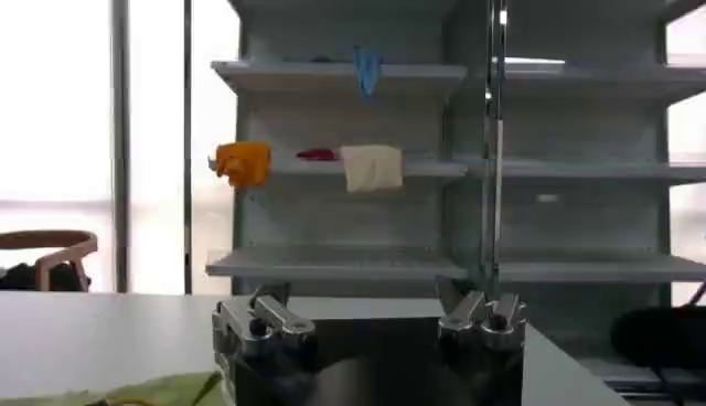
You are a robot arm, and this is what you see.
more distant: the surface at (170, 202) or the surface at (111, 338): the surface at (170, 202)
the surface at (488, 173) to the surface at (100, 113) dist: 1.93 meters
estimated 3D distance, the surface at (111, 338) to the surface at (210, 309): 0.15 meters
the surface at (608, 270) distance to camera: 1.28 meters
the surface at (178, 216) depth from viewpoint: 1.85 meters
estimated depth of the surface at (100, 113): 1.88 meters
